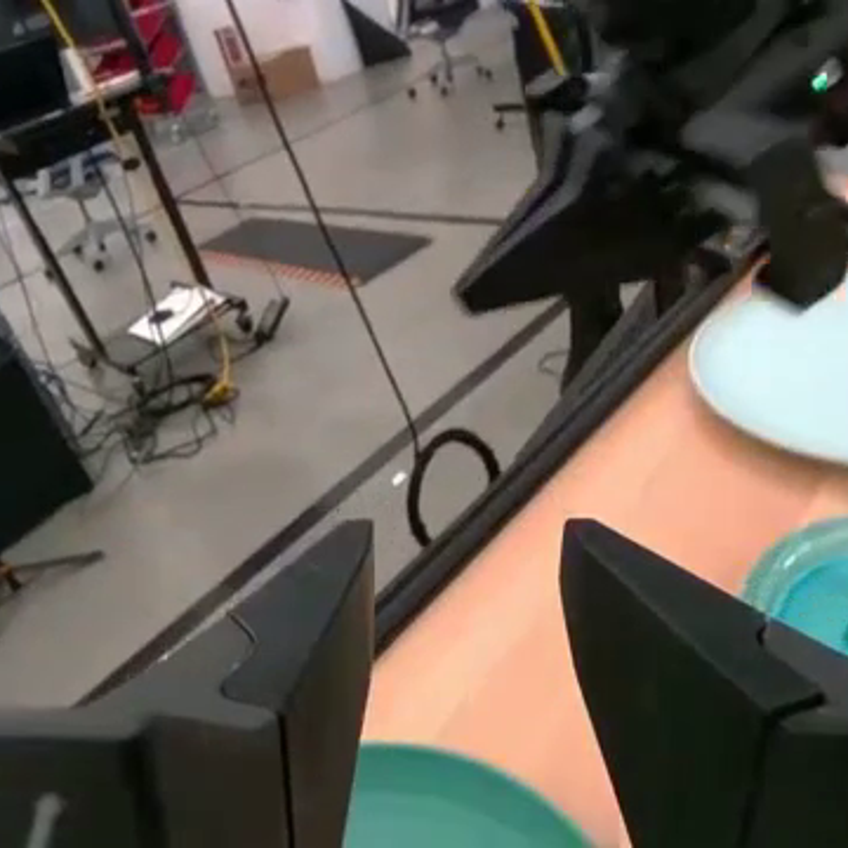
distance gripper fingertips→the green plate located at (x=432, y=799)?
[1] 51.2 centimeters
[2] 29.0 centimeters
2
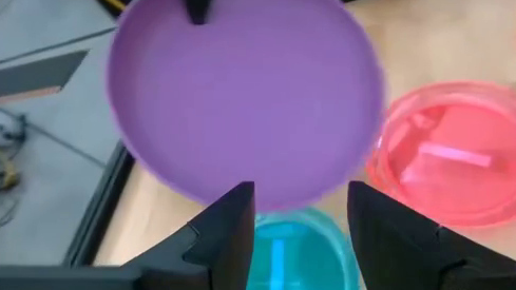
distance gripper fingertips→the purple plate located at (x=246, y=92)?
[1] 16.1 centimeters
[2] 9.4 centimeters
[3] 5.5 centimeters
1
